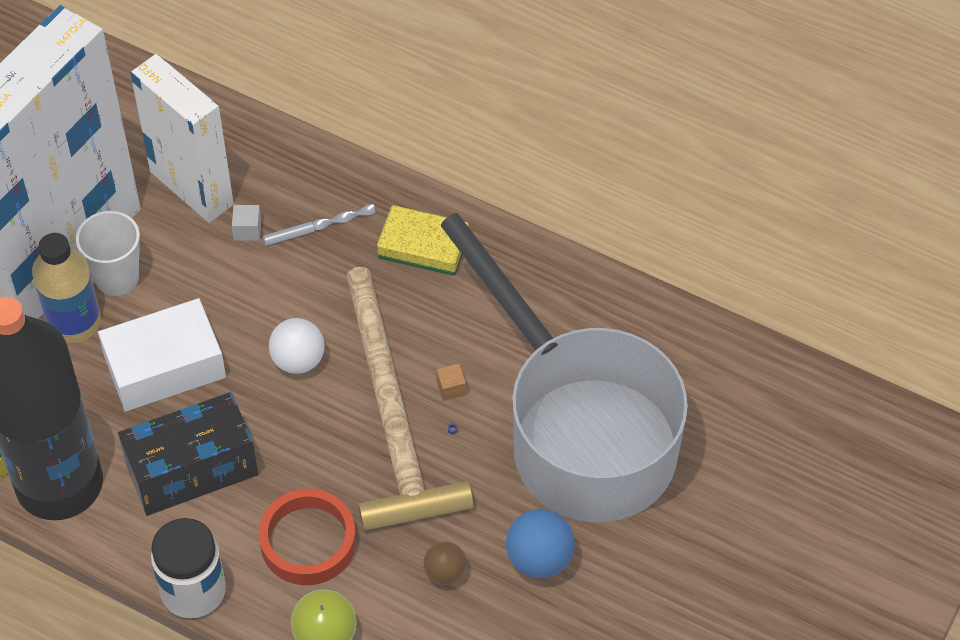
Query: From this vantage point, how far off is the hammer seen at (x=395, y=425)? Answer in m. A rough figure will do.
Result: Approximately 2.3 m
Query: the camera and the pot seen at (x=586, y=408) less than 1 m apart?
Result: No
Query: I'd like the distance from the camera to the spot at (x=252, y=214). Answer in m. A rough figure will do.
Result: Approximately 2.4 m
